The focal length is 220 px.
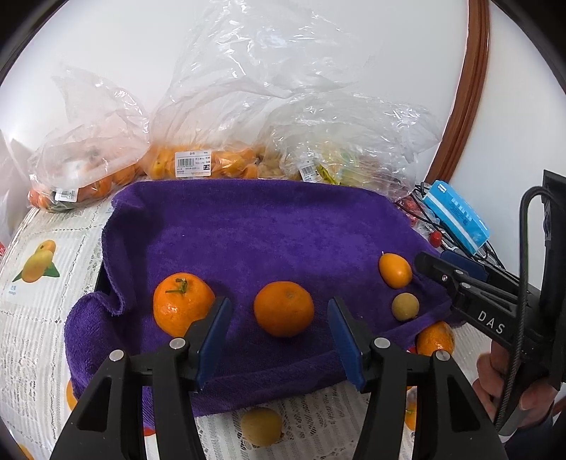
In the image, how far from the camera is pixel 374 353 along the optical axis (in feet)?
0.231

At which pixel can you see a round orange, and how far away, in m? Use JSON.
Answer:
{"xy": [283, 309], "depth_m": 0.135}

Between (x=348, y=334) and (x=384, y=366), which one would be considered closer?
(x=384, y=366)

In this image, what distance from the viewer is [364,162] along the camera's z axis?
274mm

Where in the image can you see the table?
(38, 304)

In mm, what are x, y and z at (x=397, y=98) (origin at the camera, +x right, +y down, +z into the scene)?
(277, -347, 369)

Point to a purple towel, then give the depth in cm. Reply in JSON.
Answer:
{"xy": [247, 226], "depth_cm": 23.3}

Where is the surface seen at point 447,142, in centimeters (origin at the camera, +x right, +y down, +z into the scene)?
(50.2, -31.1, 44.8)

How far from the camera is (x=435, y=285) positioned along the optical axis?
20.2 centimetres

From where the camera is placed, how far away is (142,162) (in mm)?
249

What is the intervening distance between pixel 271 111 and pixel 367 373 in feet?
0.972

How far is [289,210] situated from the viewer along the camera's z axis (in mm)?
268

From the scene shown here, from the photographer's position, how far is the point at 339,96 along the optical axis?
195 mm

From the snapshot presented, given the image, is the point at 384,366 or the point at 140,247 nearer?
the point at 384,366

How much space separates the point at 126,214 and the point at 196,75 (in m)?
0.130

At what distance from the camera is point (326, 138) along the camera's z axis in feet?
0.840

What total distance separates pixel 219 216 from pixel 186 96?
5.32 inches

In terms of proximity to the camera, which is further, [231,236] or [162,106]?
[231,236]

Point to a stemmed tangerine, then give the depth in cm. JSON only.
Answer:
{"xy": [180, 307], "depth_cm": 11.4}

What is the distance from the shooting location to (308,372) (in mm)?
105

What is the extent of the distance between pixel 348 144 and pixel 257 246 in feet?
0.602
